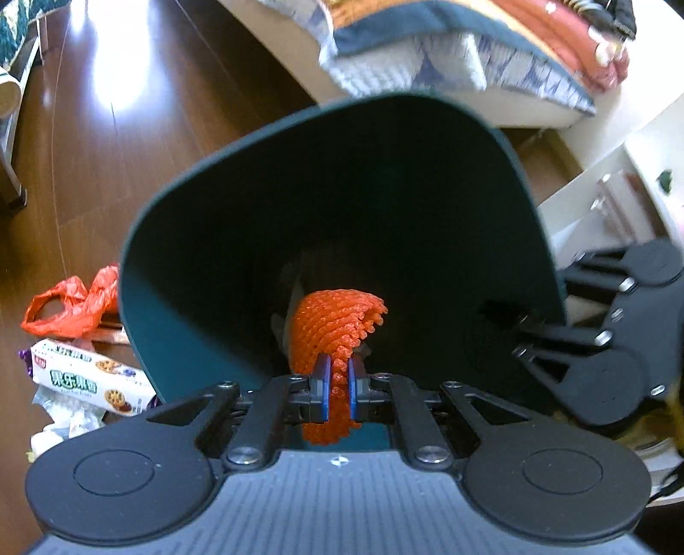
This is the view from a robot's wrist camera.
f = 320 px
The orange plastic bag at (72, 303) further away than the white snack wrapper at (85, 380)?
yes
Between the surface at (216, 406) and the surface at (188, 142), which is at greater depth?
The surface at (188, 142) is further.
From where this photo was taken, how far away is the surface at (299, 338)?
The camera is 167 mm from the surface at (299, 338).
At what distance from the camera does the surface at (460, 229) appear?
I'd estimate 215 mm.
